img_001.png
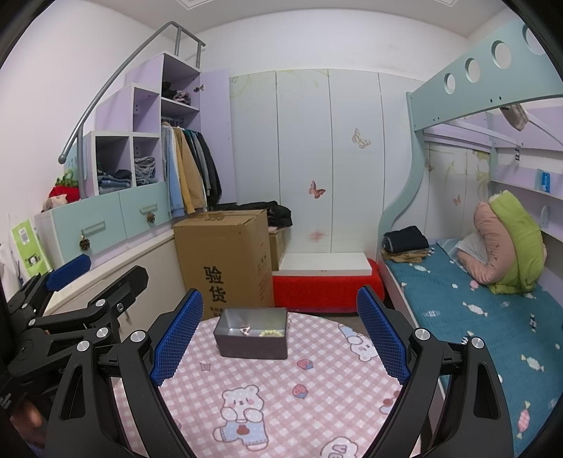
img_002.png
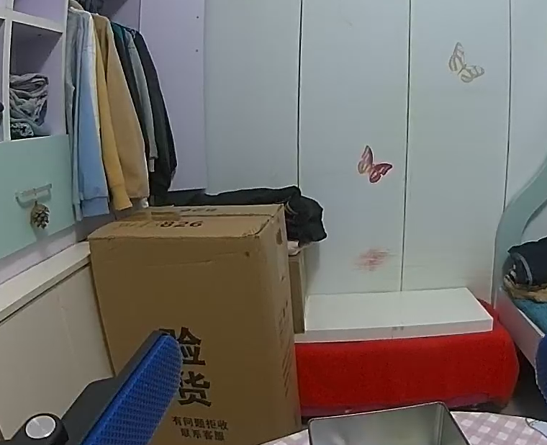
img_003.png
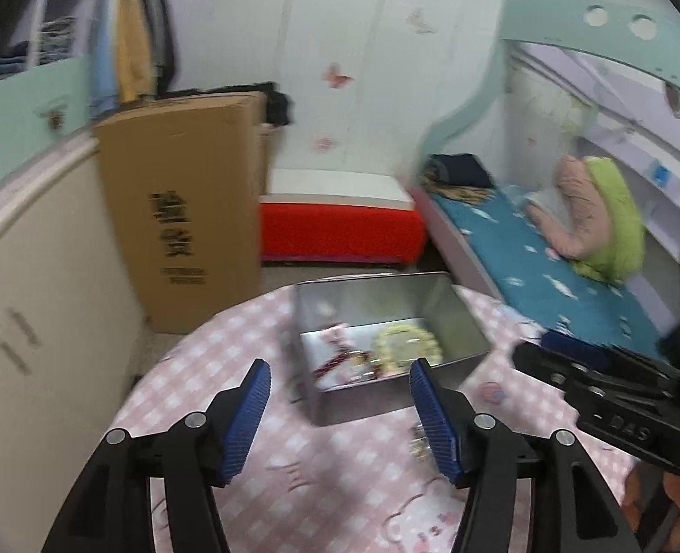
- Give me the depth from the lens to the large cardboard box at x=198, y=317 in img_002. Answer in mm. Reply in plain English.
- 1009 mm from the camera.
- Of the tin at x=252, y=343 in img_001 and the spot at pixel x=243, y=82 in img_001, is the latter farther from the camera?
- yes
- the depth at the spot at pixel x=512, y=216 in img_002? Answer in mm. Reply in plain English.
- Depth: 1556 mm.
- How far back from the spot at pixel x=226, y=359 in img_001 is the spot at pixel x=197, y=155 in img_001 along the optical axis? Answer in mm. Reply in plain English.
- Approximately 970 mm.
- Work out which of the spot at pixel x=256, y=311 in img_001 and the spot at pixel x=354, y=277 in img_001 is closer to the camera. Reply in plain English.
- The spot at pixel x=256, y=311 in img_001 sits closer.
